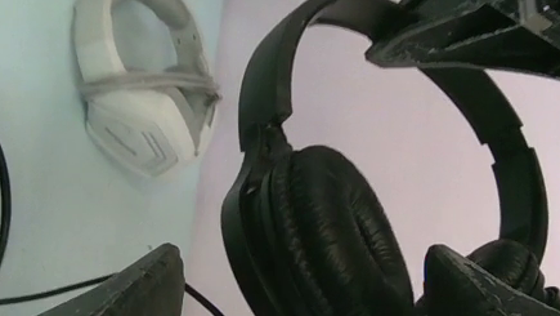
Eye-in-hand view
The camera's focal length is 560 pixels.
Operator: For which would a laser rangefinder at the camera measure a shorter light flight time: the slim all-black headphones seen at (x=319, y=270) or the white headphones seen at (x=148, y=108)?
Robot: the slim all-black headphones
Operator: If the gripper ignored the item closer to the image's top edge, which of the slim all-black headphones seen at (x=319, y=270) or the white headphones seen at (x=148, y=108) would it pick?
Robot: the slim all-black headphones
